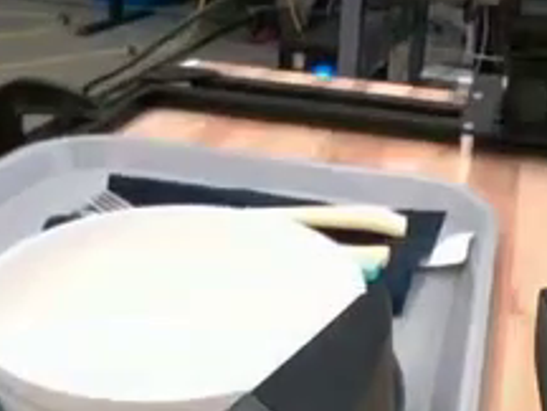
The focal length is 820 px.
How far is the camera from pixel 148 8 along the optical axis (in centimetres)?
447.5

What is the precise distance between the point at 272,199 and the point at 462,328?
0.217 meters

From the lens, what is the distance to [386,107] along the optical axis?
783 mm

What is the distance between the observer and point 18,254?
1.149ft

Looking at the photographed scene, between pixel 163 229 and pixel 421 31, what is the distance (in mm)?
2034

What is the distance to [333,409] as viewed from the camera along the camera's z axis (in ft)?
0.238

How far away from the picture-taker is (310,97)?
81.2cm

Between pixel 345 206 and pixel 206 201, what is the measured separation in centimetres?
9.9

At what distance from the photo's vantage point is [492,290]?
1.615 ft

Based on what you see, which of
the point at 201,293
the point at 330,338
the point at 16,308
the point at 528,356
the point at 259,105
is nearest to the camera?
the point at 330,338

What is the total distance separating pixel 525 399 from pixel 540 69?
39.2 cm

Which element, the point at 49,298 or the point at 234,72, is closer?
the point at 49,298

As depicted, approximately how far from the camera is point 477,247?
513 millimetres

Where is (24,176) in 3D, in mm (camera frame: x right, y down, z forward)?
(-174, -21, 615)

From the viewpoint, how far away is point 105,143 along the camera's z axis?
25.86 inches

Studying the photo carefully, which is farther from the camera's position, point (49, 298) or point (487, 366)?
point (487, 366)

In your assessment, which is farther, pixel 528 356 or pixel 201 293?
pixel 528 356

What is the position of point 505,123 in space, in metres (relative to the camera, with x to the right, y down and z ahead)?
(0.211, -0.075, 0.727)

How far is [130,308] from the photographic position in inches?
15.09

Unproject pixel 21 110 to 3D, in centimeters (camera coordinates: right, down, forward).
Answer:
(-20.7, -8.0, 72.1)

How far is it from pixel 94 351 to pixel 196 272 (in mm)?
56

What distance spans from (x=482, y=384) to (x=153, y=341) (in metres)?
0.163

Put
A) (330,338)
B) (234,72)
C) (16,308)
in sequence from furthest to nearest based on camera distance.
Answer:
(234,72)
(16,308)
(330,338)
